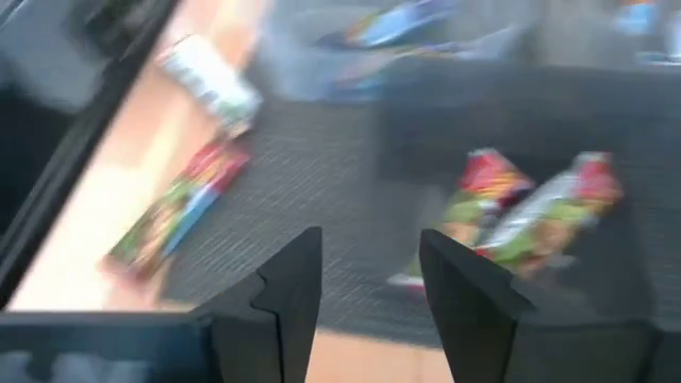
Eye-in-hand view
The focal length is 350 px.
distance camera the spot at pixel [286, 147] approximately 281mm
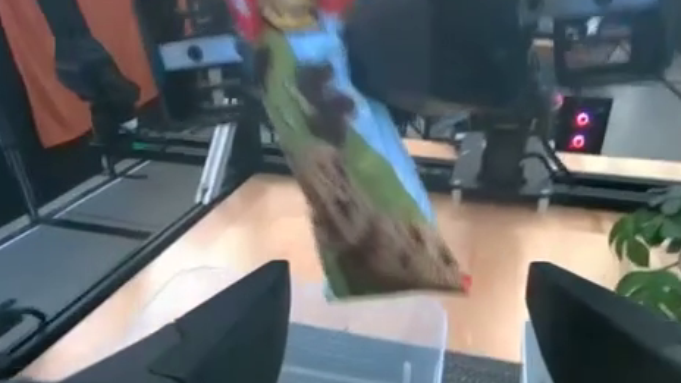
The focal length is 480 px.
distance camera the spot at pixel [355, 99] approximately 101mm
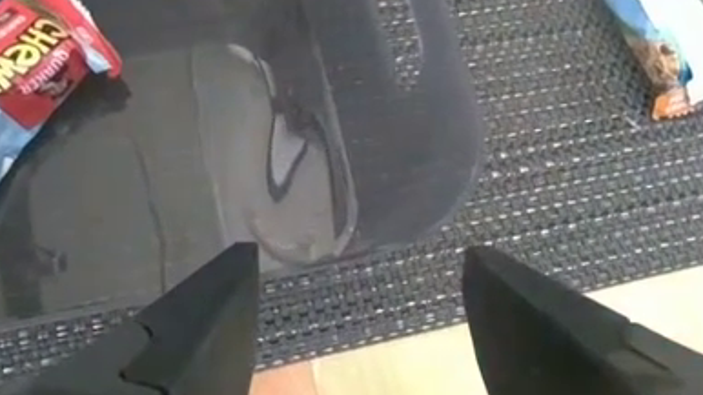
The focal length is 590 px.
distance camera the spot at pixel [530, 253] approximately 202mm
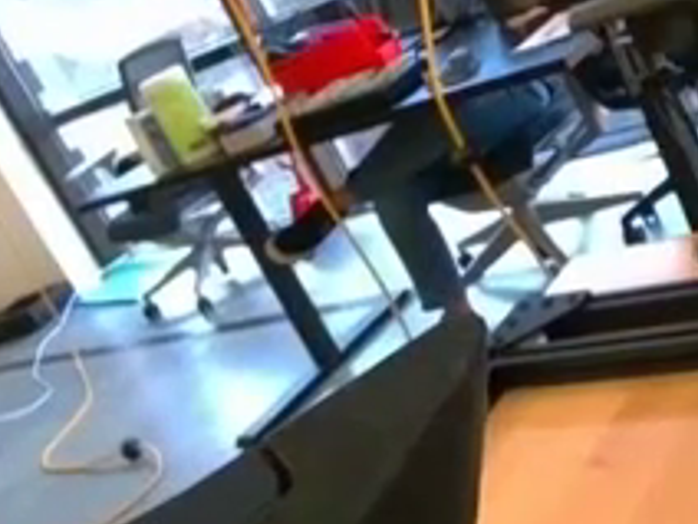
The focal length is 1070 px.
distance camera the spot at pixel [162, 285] approximately 4685mm
